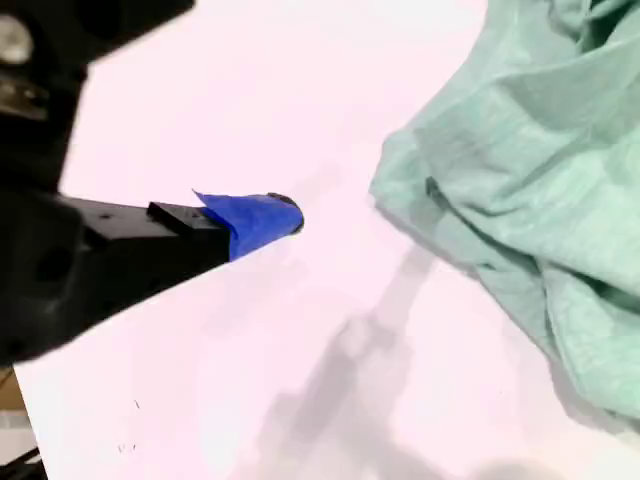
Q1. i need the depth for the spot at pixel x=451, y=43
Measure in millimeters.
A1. 177 millimeters

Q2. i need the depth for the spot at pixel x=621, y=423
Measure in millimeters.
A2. 121 millimeters

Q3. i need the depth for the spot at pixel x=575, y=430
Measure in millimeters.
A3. 127 millimeters

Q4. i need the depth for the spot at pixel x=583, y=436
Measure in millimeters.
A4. 126 millimeters

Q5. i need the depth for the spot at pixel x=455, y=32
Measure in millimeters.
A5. 177 millimeters

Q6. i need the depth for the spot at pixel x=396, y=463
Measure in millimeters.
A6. 157 millimeters

